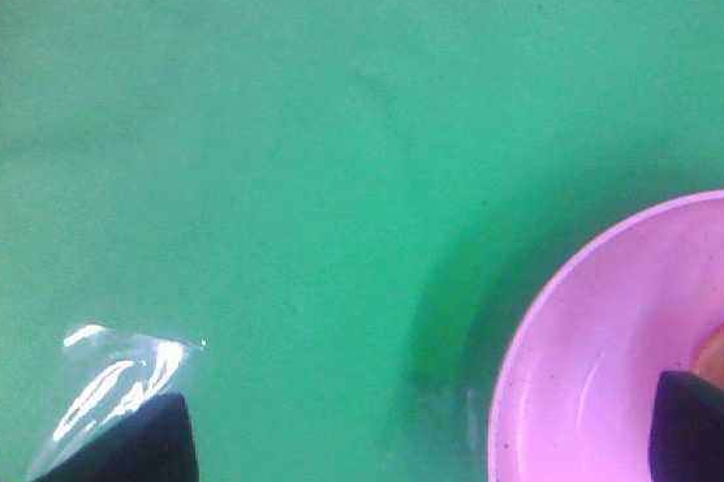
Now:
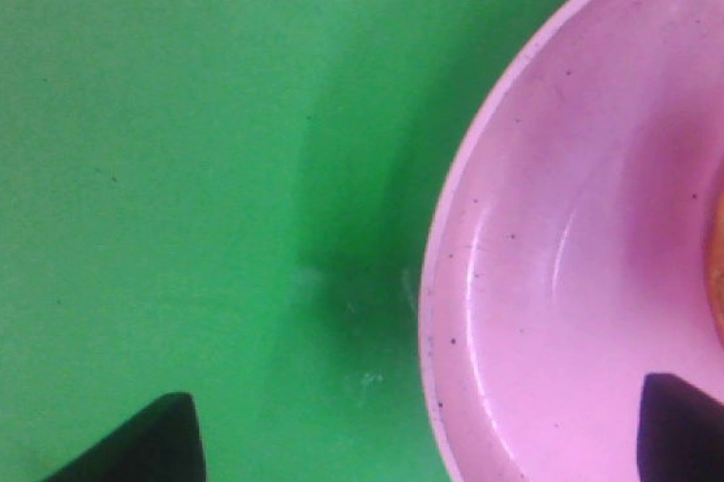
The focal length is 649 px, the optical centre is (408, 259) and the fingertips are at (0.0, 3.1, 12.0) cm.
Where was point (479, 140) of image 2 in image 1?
[539, 310]
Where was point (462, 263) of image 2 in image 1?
[518, 391]
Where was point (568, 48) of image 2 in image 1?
[597, 260]
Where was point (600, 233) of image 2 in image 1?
[613, 380]
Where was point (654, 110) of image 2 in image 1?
[651, 302]
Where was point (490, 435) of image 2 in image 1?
out of view
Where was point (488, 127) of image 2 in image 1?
[545, 303]
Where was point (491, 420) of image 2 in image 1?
out of view
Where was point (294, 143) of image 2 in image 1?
[413, 299]
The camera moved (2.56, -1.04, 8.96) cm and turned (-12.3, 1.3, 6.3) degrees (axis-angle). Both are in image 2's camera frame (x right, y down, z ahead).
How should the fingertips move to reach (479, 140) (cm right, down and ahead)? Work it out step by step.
Same point in image 1: (539, 310)
Lens distortion: small
With the camera's turn undone = (539, 310) rotated by (12.3, -1.3, -6.3) degrees = (522, 156)
Shift in x = 522 − 479 = 43 px
Pixels from centre = 522 − 408 = 114 px
Depth = (focal length × move right − pixels from centre × move ahead) / shift = (649 × 2.56 − 114 × 8.96) / 43 = (1661.44 − 1021.44) / 43 = 640 / 43 = 14.9 cm
Right of the camera = (x − centre x) × depth / focal length = (479 − 408) × 14.9 / 649 = 1.6 cm
Down from the camera = (y − centre y) × depth / focal length = (140 − 259) × 14.9 / 649 = -2.7 cm
Offset = (right, down, depth) − fingertips = (1.6, -2.7, 14.9) − (0.0, 3.1, 12.0) = (1.6, -5.8, 2.9) cm
Would closing now pinch that exact spot? no
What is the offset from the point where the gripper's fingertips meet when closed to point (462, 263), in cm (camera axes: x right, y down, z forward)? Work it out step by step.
Same point in image 1: (518, 391)
Lens distortion: small
With the camera's turn undone = (518, 391) rotated by (12.3, -1.3, -6.3) degrees = (507, 238)
Shift in x = 507 − 462 = 45 px
Pixels from centre = 507 − 408 = 99 px
Depth = (focal length × move right − pixels from centre × move ahead) / shift = (649 × 2.56 − 99 × 8.96) / 45 = (1661.44 − 887.04) / 45 = 774.4 / 45 = 17.2 cm
Right of the camera = (x − centre x) × depth / focal length = (462 − 408) × 17.2 / 649 = 1.4 cm
Down from the camera = (y − centre y) × depth / focal length = (263 − 259) × 17.2 / 649 = 0.1 cm
Offset = (right, down, depth) − fingertips = (1.4, 0.1, 17.2) − (0.0, 3.1, 12.0) = (1.4, -3.0, 5.2) cm
Would closing now pinch that exact spot? no
